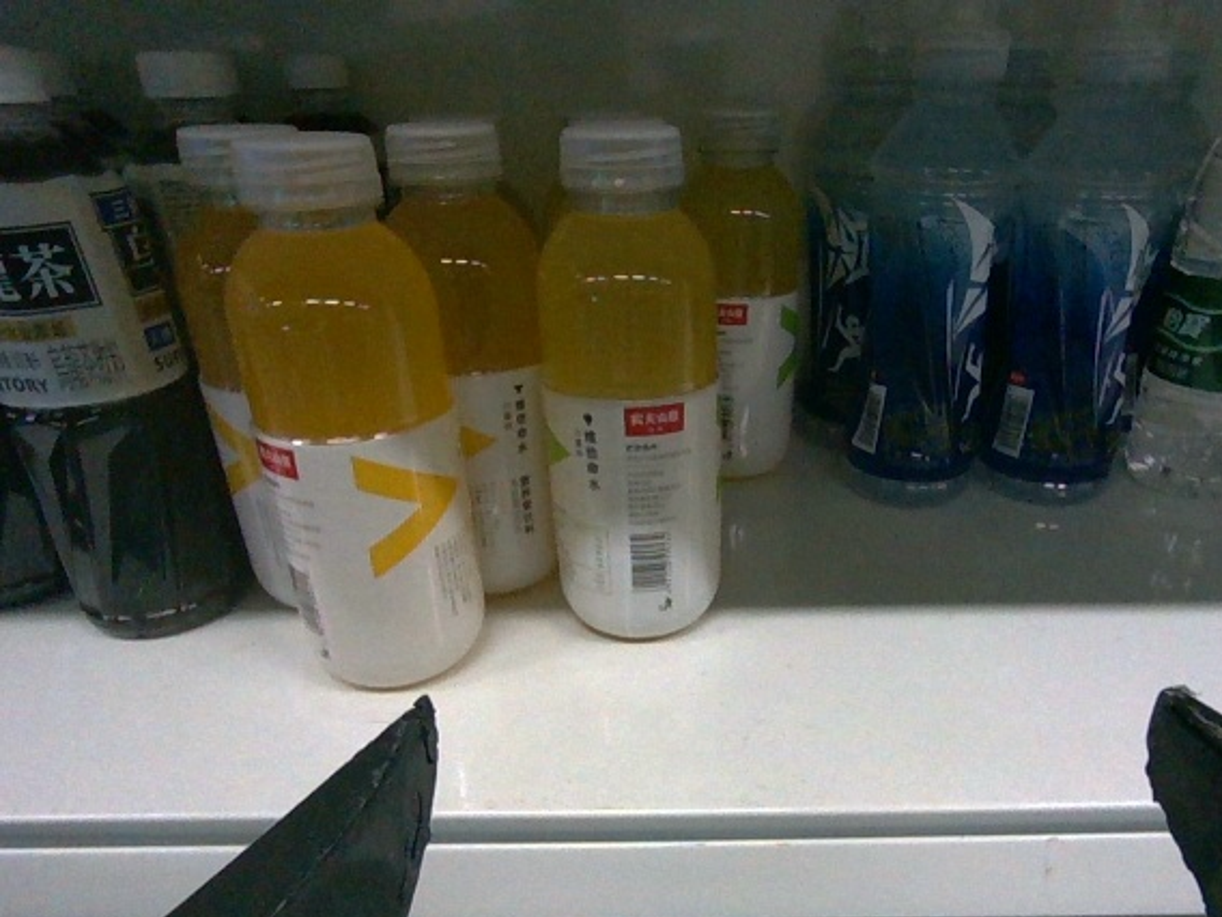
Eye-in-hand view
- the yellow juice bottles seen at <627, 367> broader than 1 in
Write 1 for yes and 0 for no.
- 1
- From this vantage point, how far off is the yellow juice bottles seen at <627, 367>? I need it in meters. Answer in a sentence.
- The yellow juice bottles seen at <627, 367> appears at a camera distance of 0.295 m.
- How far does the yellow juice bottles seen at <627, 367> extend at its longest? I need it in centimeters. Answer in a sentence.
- From one end to the other, the yellow juice bottles seen at <627, 367> is roughly 18.7 cm.
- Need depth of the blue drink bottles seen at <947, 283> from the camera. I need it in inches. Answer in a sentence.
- The blue drink bottles seen at <947, 283> appears at a camera distance of 15.8 in.
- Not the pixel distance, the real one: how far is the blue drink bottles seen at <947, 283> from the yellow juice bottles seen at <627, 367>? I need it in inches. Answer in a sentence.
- In the real scene, the blue drink bottles seen at <947, 283> and the yellow juice bottles seen at <627, 367> are separated by 7.3 in, point to point.
